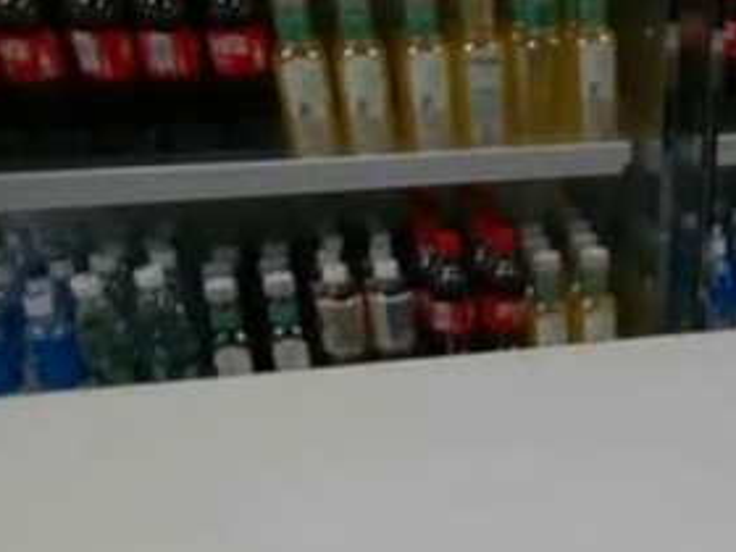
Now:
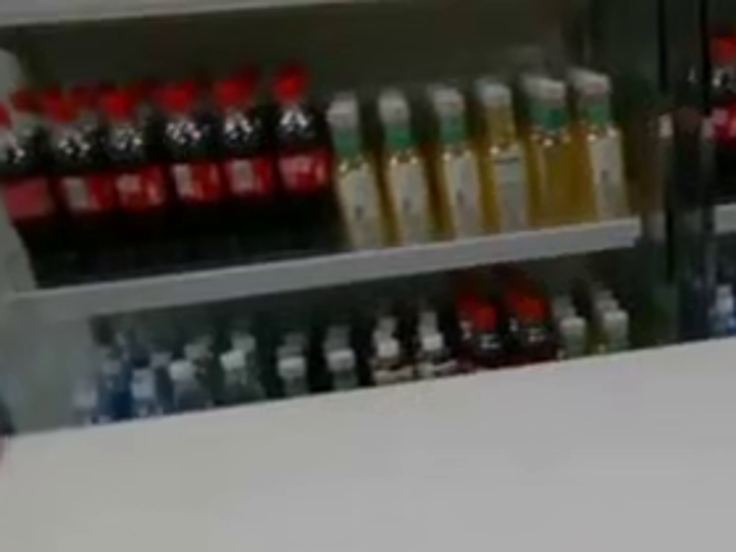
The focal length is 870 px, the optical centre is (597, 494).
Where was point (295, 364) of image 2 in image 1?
[225, 285]
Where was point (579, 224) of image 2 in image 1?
[561, 144]
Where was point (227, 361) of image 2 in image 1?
[142, 277]
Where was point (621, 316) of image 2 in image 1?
[601, 253]
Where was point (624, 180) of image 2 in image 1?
[615, 95]
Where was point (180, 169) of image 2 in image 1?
[81, 37]
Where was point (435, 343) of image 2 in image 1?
[388, 270]
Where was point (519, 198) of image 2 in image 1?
[494, 107]
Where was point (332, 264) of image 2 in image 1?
[269, 170]
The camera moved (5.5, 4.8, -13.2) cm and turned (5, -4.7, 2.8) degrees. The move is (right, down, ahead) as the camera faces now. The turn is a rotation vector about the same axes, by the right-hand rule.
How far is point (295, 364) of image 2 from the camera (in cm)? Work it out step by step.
In image 1: (225, 285)
Lens distortion: small
Corrected for the turn = (225, 285) rotated by (-5, 4.7, -2.8) degrees = (304, 385)
Shift in y = 385 - 364 = 21 px
Pixels from centre = 385 - 494 = -109 px
Depth = (focal length * move down - pixels from centre * move ahead) / shift = (870 * 4.8 - (-109) * (-13.2)) / 21 = (4176 - 1438.8) / 21 = 2737.2 / 21 = 130.3 cm
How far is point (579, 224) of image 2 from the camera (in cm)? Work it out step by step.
In image 1: (561, 144)
Lens distortion: small
Corrected for the turn = (561, 144) rotated by (-5, 4.7, -2.8) degrees = (618, 230)
Shift in x = 618 - 579 = 39 px
Pixels from centre = 618 - 597 = 21 px
Depth = (focal length * move right - pixels from centre * move ahead) / shift = (870 * 5.5 - 21 * (-13.2)) / 39 = (4785 - (-277.2)) / 39 = 5062.2 / 39 = 129.8 cm
